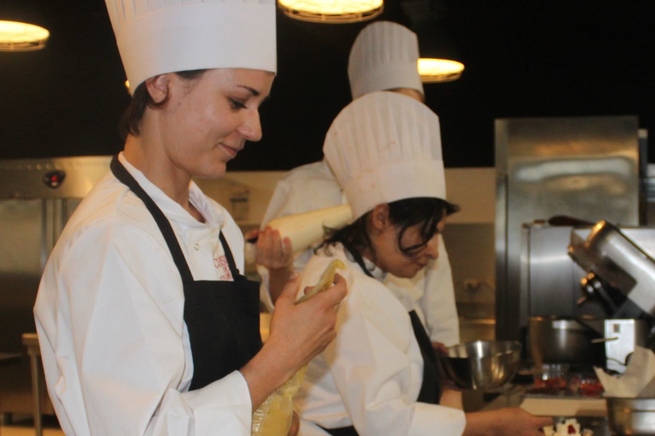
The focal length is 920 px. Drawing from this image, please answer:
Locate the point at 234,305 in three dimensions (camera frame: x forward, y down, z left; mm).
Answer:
(1594, 152, 157)

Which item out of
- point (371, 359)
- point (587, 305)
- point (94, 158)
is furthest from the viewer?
point (94, 158)

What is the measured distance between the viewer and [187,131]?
59.2 inches

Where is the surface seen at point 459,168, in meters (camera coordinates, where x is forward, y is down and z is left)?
(7.40, -0.40, -1.07)

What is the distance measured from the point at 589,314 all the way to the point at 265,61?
3.65 meters

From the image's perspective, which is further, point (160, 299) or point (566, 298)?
point (566, 298)

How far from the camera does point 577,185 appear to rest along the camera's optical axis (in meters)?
5.10

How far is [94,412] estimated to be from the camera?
133 cm

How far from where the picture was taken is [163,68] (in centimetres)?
154

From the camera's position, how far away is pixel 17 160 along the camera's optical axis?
8.02 m

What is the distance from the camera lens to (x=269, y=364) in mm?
1450

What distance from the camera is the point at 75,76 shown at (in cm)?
885

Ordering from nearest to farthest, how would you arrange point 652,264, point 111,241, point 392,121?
1. point 111,241
2. point 392,121
3. point 652,264

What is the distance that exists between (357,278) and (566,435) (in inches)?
26.7

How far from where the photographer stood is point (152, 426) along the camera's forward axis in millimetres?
1317

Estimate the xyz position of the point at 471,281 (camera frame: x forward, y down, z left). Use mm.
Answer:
(6939, 481, -1103)

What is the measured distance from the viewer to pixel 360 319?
6.94ft

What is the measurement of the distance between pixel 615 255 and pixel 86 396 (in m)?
2.59

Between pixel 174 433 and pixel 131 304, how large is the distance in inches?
7.6

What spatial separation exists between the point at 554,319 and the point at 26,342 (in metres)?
3.02

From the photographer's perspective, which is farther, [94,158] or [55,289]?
[94,158]

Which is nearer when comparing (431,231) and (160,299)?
(160,299)

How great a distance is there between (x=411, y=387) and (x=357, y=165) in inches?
24.7
